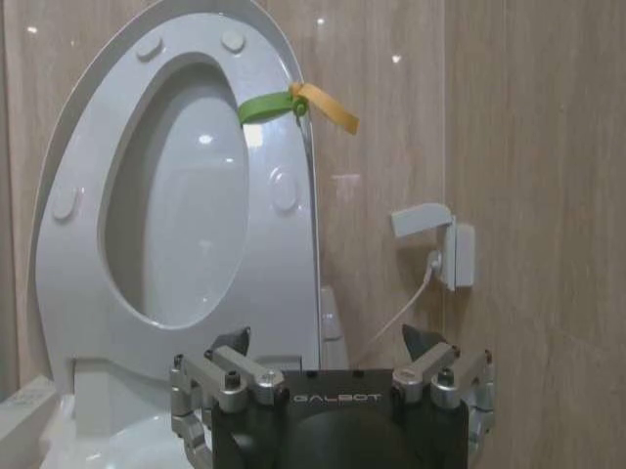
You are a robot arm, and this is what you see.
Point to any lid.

(181, 216)

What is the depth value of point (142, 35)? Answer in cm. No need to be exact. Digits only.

51

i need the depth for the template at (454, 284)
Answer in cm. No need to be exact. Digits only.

not in the image

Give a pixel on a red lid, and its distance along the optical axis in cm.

not found

